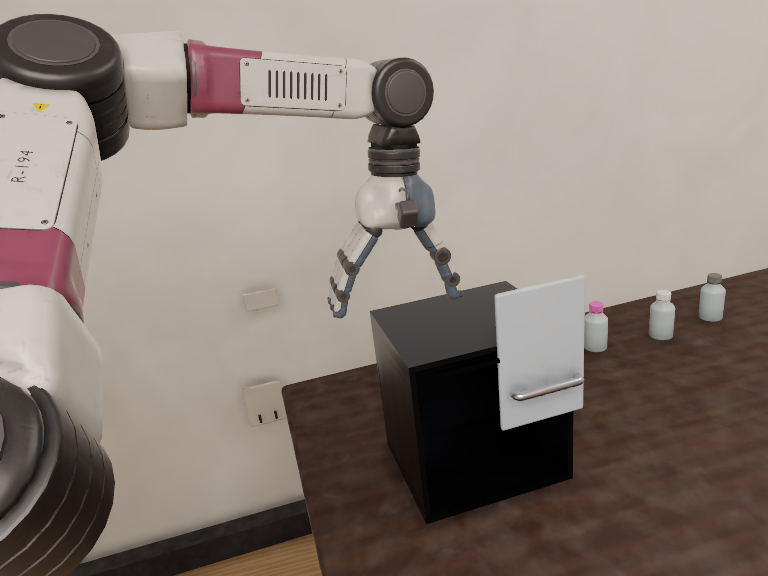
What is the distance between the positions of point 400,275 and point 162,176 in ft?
2.292

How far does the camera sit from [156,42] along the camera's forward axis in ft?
1.673

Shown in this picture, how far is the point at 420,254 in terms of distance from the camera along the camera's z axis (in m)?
1.668

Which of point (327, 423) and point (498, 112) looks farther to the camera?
point (498, 112)

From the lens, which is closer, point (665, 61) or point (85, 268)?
point (85, 268)

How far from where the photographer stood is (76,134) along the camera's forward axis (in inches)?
16.28

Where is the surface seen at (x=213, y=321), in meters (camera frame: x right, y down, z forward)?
(-0.471, 0.093, 1.562)

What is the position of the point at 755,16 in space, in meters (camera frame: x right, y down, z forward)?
(1.126, -0.823, 1.714)

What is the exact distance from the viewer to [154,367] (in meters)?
1.559

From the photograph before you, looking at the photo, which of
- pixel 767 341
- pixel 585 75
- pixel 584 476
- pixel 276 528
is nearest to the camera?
pixel 584 476

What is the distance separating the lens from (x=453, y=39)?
1.490 meters

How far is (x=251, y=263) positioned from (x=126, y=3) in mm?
668

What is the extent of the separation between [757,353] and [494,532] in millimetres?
717

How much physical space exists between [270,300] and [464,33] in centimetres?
88.0

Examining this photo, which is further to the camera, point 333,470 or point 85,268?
point 333,470

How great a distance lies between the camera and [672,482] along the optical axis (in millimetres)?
839

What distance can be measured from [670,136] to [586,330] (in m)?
0.928

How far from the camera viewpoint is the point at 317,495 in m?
0.900

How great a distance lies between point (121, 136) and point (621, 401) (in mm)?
921

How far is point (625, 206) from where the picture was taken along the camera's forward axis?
5.940 feet

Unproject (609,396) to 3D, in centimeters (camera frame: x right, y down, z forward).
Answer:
(42.1, 20.3, 105.6)

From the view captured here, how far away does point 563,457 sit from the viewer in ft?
2.848

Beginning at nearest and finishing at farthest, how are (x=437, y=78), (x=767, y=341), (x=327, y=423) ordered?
(x=327, y=423) → (x=767, y=341) → (x=437, y=78)
